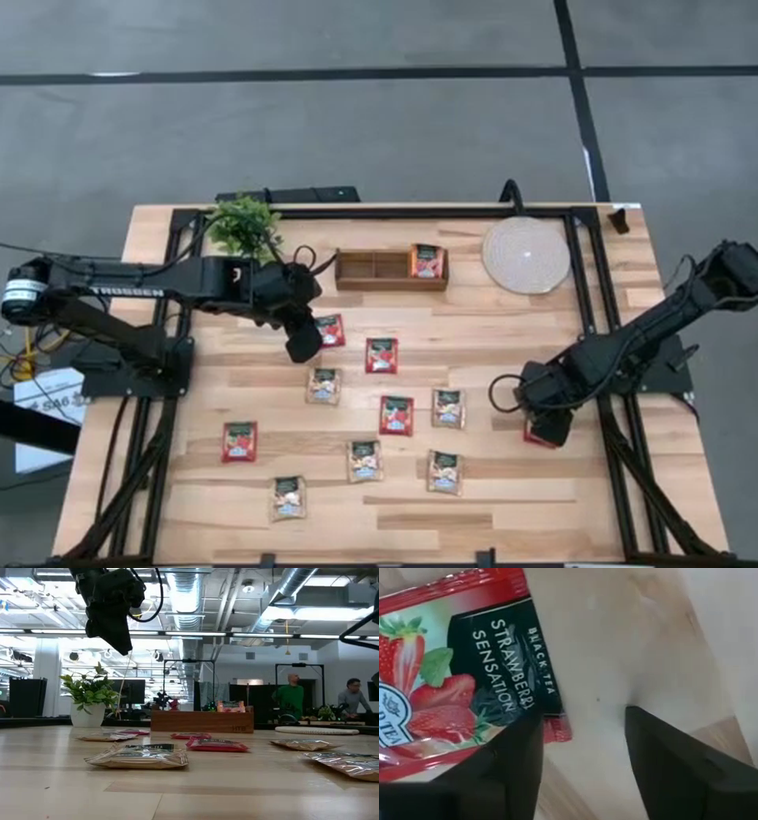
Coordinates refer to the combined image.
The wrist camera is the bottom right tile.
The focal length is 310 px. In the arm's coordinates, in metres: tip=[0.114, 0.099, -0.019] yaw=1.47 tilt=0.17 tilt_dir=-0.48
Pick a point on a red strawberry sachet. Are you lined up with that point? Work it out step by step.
Red strawberry sachet: at (429, 696)
Spot straight below the gripper: (586, 716)
Gap right in the image ≈ -0.051 m
Gap up in the image ≈ 0.010 m
Image right, in the arm's axes = (cos(yaw), sin(yaw)) = (cos(1.47), sin(1.47)) = (0.101, 0.995)
Image up, in the arm's axes = (-sin(yaw), cos(yaw)) = (-0.995, 0.101)
Move = gap right × image right + gap up × image up = -0.051 × (0.101, 0.995) + 0.010 × (-0.995, 0.101) = (-0.015, -0.050) m
New position = tip + move = (0.114, 0.099) + (-0.015, -0.050) = (0.099, 0.049) m
Length of the move = √((-0.015)² + (-0.050)²) = 0.052 m
Lined up (within 0.02 m)? 0.052 ≥ 0.02, so no
